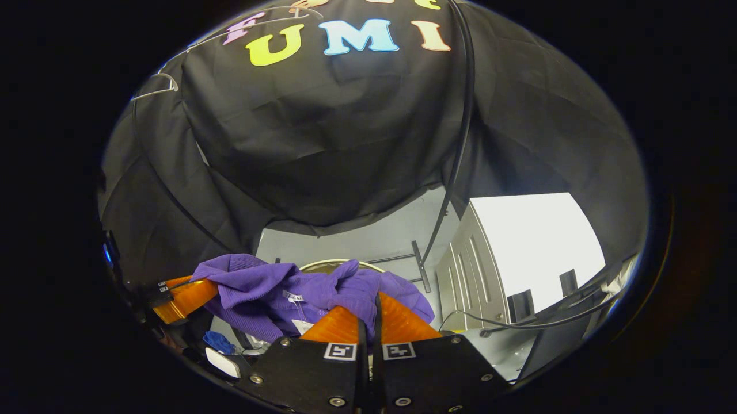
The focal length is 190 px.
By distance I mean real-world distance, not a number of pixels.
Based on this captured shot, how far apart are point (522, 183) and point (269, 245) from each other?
1.71 m

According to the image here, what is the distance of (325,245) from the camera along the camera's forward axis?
3.990ft

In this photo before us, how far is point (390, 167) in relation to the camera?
1016mm

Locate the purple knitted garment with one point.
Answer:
(322, 290)

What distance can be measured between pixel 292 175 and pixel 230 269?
864 millimetres

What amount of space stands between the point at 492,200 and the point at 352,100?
0.73m

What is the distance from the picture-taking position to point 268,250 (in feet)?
4.17

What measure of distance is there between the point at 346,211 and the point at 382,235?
0.29 metres

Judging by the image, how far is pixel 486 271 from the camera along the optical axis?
35.7 centimetres

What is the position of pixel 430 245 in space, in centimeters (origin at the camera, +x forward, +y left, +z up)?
(72.7, -25.3, -16.0)

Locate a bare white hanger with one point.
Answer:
[155,89]

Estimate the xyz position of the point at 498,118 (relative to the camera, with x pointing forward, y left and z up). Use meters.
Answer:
(0.619, -0.621, 0.508)

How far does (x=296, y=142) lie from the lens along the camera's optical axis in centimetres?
79.5

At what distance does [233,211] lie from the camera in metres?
0.96

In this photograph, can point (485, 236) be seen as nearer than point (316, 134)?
Yes

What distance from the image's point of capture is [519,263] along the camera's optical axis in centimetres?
29.8

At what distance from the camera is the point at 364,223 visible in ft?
4.05

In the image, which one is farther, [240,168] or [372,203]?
[372,203]
